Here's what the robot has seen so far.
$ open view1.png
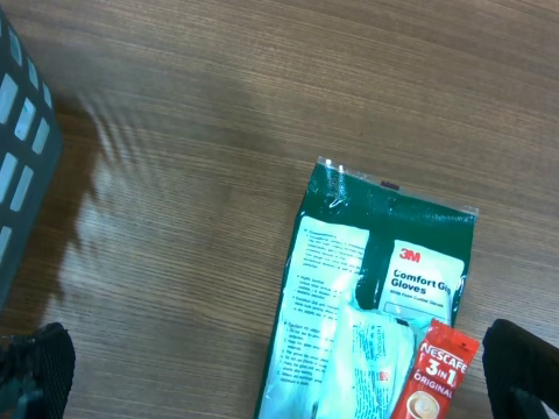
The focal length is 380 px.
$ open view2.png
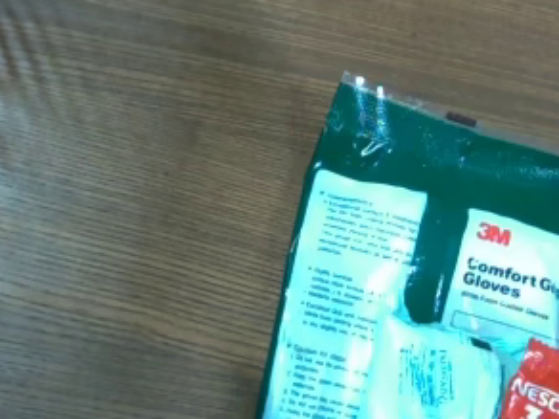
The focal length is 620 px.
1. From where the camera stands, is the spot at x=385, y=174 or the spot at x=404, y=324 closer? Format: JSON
{"result": "spot at x=404, y=324"}
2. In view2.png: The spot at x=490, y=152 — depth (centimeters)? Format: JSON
{"result_cm": 29.0}
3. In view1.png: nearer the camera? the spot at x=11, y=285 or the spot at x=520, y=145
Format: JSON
{"result": "spot at x=11, y=285"}
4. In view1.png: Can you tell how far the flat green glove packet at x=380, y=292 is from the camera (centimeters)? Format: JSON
{"result_cm": 27.3}
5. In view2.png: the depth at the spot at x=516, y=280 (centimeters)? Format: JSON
{"result_cm": 28.0}
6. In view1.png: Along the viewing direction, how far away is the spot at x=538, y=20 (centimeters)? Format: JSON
{"result_cm": 36.4}
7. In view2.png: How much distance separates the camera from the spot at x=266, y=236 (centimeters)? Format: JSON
{"result_cm": 28.5}
